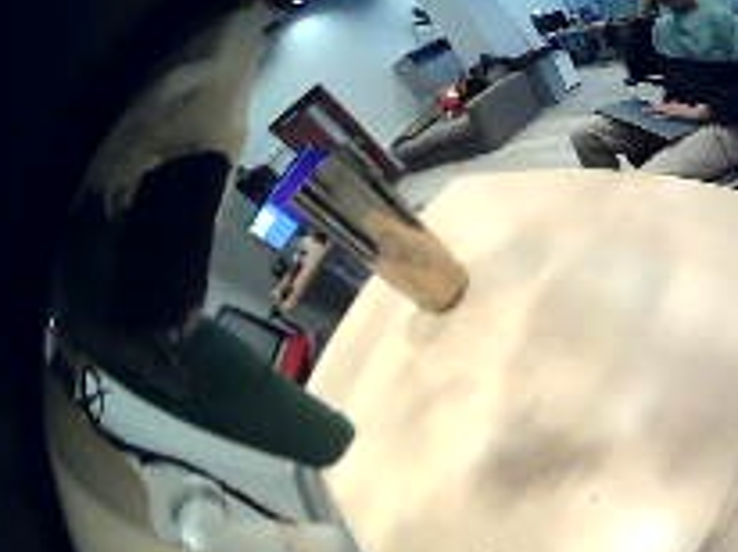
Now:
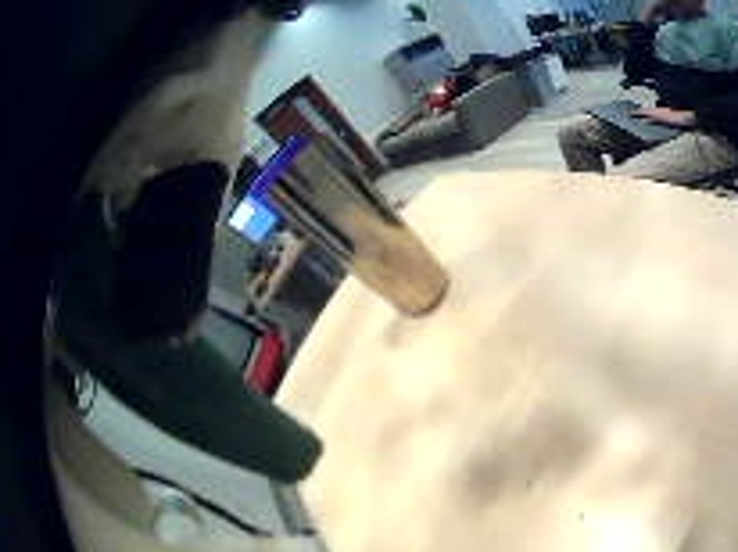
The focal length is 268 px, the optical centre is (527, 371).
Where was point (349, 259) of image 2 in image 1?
[372, 260]
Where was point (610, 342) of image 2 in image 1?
[630, 335]
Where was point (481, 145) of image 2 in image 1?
[494, 146]
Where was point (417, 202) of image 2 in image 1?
[435, 204]
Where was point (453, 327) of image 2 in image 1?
[474, 323]
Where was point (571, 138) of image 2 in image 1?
[584, 137]
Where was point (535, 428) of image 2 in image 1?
[556, 420]
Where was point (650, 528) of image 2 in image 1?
[669, 519]
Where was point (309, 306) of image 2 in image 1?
[334, 307]
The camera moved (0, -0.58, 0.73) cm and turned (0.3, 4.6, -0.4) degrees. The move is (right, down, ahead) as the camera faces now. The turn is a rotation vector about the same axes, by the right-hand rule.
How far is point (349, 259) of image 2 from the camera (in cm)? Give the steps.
Same point in image 1: (372, 260)
Lens distortion: too large to triangulate
Estimated depth ≈ 27.8 cm
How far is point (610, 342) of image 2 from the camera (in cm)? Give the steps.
Same point in image 1: (630, 335)
Lens distortion: small
Corrected for the turn = (630, 335) rotated by (-0.3, -4.6, 0.4) degrees = (606, 338)
Parallax in x = 606 - 610 = -4 px, too small to triangulate
Estimated depth ≈ 28.1 cm
